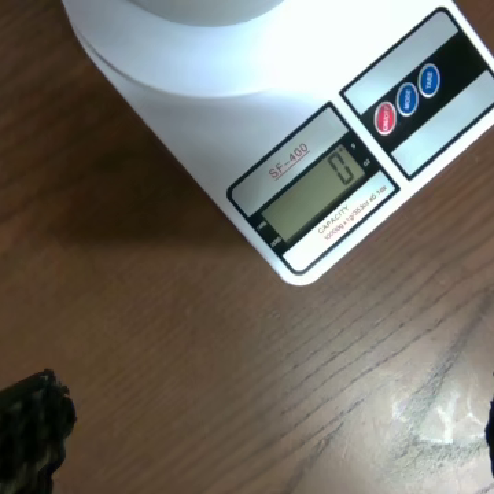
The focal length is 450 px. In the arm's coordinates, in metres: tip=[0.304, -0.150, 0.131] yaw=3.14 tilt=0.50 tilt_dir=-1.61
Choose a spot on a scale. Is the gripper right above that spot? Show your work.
Scale: at (314, 100)
Spot straight below the gripper: (275, 322)
Error right in the image ~ 0.017 m
Error up in the image ~ 0.108 m
Image right, in the arm's axes = (cos(yaw), sin(yaw)) = (cos(3.14), sin(3.14)) = (-1.000, 0.002)
Image up, in the arm's axes = (-sin(yaw), cos(yaw)) = (-0.002, -1.000)
Move = error right * image right + error up * image up = 0.017 * (-1.000, 0.002) + 0.108 * (-0.002, -1.000) = (-0.017, -0.108) m
New position = tip + move = (0.304, -0.150) + (-0.017, -0.108) = (0.287, -0.258) m
Distance to move = sqrt((-0.017)**2 + (-0.108)**2) = 0.109 m
Lined up (within 0.02 m)? 0.109 >= 0.02, so no
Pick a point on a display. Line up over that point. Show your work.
Display: at (336, 173)
Spot straight below the gripper: (275, 322)
Error right in the image ~ 0.029 m
Error up in the image ~ 0.074 m
Image right, in the arm's axes = (cos(yaw), sin(yaw)) = (cos(3.14), sin(3.14)) = (-1.000, 0.002)
Image up, in the arm's axes = (-sin(yaw), cos(yaw)) = (-0.002, -1.000)
Move = error right * image right + error up * image up = 0.029 * (-1.000, 0.002) + 0.074 * (-0.002, -1.000) = (-0.029, -0.074) m
New position = tip + move = (0.304, -0.150) + (-0.029, -0.074) = (0.275, -0.224) m
Distance to move = sqrt((-0.029)**2 + (-0.074)**2) = 0.079 m
Lined up already (within 0.02 m)? 0.079 >= 0.02, so no
